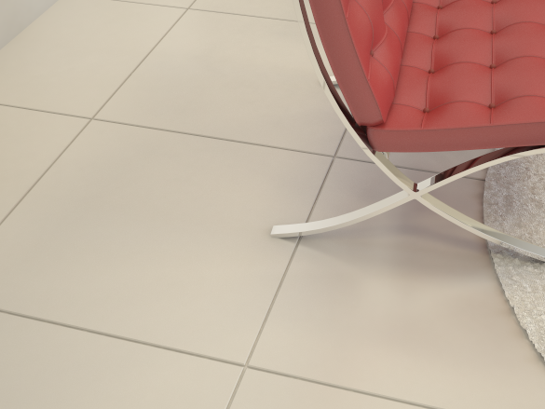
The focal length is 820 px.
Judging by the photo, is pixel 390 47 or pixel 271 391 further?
pixel 390 47

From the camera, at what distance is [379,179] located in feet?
6.72

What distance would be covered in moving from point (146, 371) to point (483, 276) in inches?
28.8

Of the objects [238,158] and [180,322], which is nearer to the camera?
[180,322]

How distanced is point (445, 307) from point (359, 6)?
25.3 inches

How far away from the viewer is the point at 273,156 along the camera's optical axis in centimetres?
214

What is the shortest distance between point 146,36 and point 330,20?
128 cm

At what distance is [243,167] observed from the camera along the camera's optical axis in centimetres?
211

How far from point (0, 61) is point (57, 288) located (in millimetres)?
1062

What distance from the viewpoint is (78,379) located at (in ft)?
5.31

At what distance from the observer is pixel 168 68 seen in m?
2.51

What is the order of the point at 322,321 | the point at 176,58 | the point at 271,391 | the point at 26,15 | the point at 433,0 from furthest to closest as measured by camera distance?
the point at 26,15 → the point at 176,58 → the point at 433,0 → the point at 322,321 → the point at 271,391

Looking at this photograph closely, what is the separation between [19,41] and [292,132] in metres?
1.04

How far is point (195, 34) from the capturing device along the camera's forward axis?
266cm

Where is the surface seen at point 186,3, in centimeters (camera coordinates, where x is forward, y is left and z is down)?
(284, 30, -70)

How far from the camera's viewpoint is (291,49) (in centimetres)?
257

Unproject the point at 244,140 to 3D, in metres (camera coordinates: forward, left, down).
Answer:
(2.20, 0.07, -0.17)

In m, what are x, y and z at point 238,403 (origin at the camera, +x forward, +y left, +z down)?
(1.56, 0.06, 0.37)

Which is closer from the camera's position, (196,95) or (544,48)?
(544,48)

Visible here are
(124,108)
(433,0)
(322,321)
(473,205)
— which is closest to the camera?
(322,321)

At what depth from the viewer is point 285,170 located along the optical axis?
209 cm

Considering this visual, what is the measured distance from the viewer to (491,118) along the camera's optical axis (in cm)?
161

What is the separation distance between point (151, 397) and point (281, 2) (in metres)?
1.66
